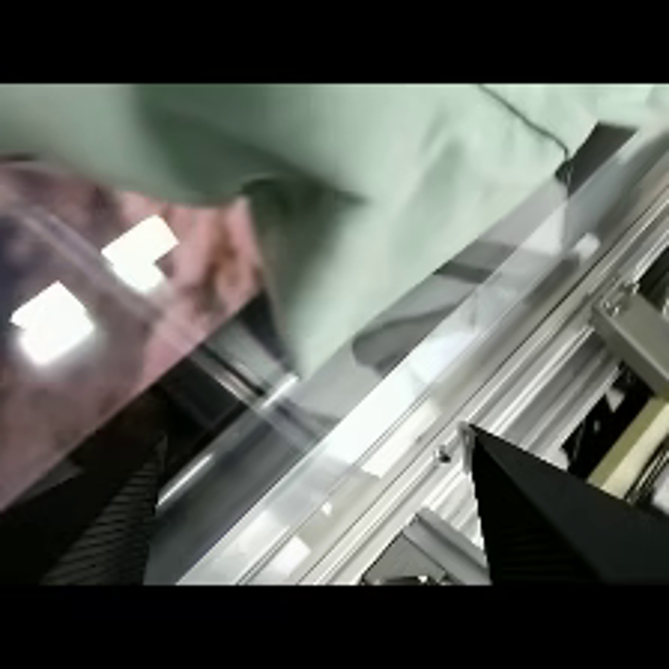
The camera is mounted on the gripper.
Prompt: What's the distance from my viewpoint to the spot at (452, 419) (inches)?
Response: 14.6

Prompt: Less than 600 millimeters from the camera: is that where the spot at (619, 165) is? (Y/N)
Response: Y

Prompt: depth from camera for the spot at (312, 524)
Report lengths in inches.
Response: 12.4

